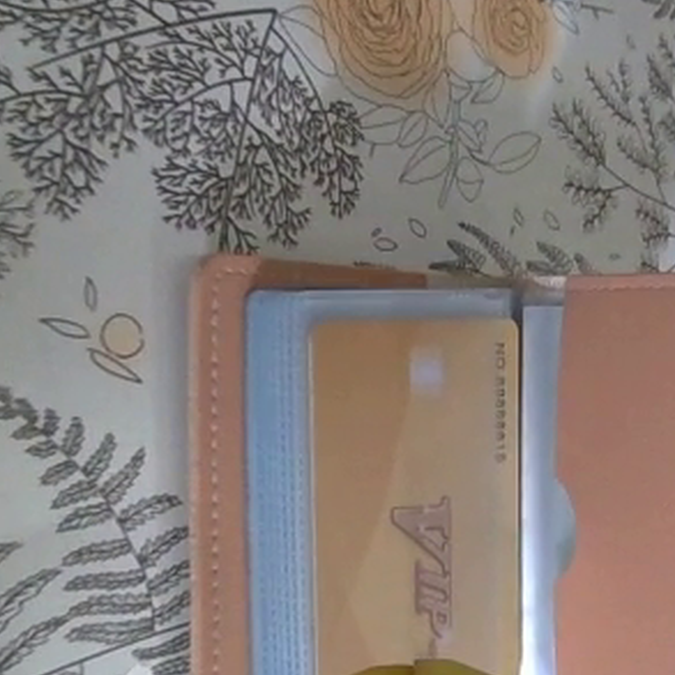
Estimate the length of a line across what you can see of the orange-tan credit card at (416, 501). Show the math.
Actual size ≈ 3.5 cm
Edges: (314, 501), (517, 501)
Size in pixels = 517 - 314 = 203 px
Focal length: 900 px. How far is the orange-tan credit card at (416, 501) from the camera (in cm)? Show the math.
Distance = focal length × actual size / size in pixels = 900 × 3.5 / 203 = 15.5 cm
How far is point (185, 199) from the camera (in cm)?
15.5
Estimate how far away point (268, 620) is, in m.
0.154
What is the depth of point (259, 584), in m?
0.154
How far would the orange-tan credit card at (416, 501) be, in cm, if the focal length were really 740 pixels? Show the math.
Distance = focal length × actual size / size in pixels = 740 × 3.5 / 203 = 12.8 cm
